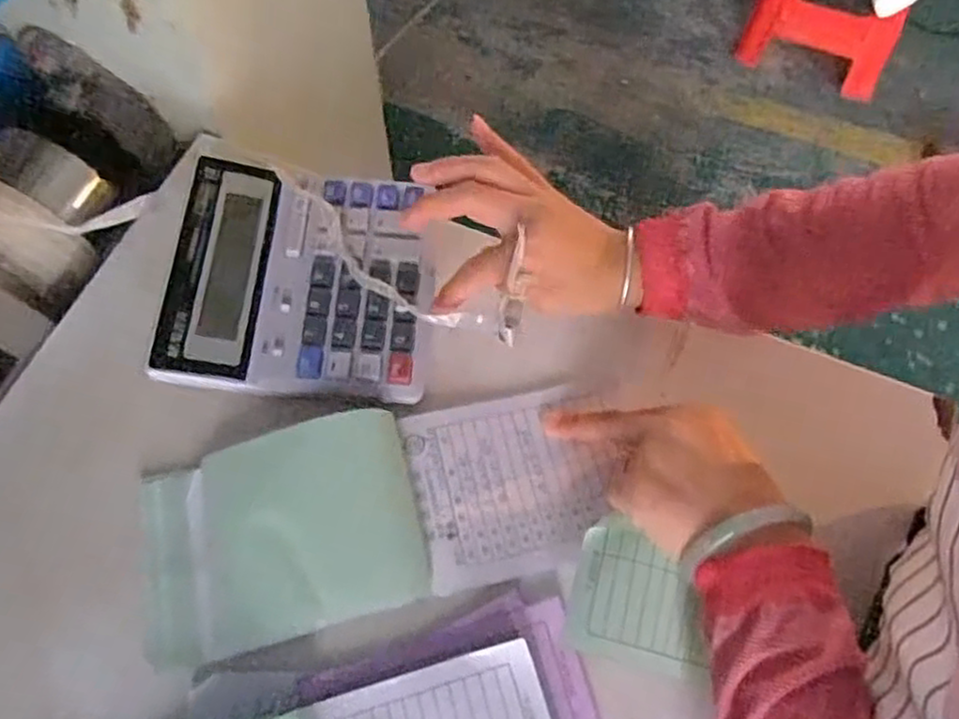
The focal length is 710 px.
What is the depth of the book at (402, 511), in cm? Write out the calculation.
Edge pixels: (146, 583), (598, 456)
True size ≈ 26.5 cm
Size in pixels = √((598 - 146)² + (583 - 456)²) = 470 px
Depth = focal length × true size / size in pixels = 710 × 26.5 / 470 = 40.0 cm
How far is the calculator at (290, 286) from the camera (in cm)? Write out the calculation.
Edge pixels: (166, 281), (429, 330)
True size ≈ 16.8 cm
Size in pixels = √((429 - 166)² + (330 - 281)²) = 268 px
Depth = focal length × true size / size in pixels = 710 × 16.8 / 268 = 44.5 cm
